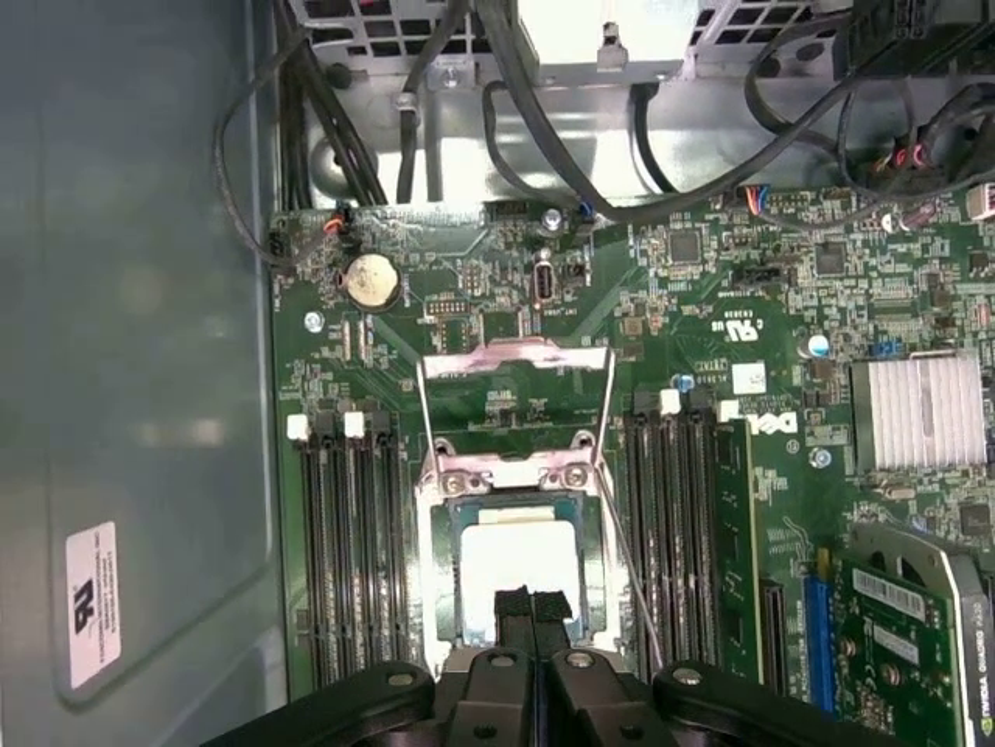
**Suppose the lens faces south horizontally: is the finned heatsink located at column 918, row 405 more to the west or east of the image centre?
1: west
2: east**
1

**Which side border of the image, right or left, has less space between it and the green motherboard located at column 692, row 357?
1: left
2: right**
2

